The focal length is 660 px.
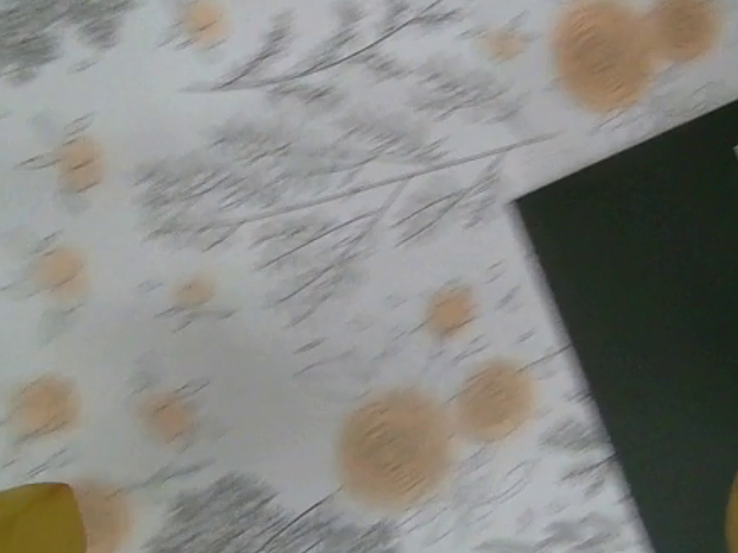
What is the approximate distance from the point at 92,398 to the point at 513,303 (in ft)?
0.493

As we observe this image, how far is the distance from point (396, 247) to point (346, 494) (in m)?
0.089

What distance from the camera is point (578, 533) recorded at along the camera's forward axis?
0.830 feet

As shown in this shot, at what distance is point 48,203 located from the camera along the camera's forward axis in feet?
0.694

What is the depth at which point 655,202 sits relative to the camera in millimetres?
261

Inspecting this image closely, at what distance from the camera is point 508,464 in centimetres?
24.7

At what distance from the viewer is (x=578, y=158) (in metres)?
0.255

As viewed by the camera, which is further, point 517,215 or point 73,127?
point 517,215

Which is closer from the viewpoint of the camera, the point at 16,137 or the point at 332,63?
the point at 16,137

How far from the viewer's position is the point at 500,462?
0.807ft

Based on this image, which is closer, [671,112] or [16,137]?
[16,137]

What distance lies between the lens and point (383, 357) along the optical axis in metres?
0.236

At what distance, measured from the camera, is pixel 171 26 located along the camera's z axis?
22.1 cm

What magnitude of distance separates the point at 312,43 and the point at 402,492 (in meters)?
0.163

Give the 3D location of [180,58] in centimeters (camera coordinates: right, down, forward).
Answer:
(-6.3, -7.3, 22.1)

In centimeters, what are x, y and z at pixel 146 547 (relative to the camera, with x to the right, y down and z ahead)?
(-7.3, 8.9, 21.7)

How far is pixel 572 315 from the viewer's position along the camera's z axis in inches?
9.94

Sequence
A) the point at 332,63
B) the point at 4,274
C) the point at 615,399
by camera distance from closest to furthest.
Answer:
the point at 4,274 < the point at 332,63 < the point at 615,399

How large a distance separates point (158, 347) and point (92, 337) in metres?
0.021

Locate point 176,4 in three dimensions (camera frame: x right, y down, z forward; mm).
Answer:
(-65, -92, 221)

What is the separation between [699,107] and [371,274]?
157 mm

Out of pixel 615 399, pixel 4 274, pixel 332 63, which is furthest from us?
pixel 615 399

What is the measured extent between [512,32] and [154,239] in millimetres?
152
